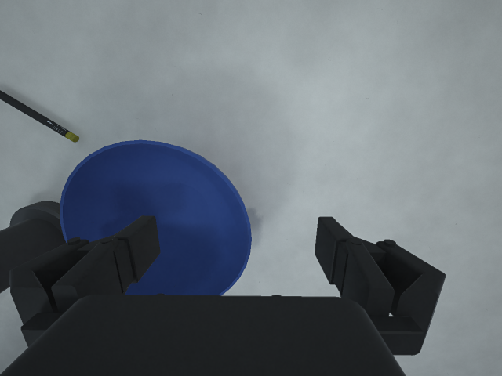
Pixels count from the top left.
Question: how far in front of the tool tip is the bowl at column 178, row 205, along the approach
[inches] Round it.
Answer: about 5 in

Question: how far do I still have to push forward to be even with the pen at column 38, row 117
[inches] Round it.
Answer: about 5 in

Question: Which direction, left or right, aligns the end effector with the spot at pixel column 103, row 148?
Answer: left

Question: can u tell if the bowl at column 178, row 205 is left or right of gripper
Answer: left

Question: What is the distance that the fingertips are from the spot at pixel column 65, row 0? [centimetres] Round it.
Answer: about 29 cm

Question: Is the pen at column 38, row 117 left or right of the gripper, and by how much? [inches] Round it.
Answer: left: 9 in

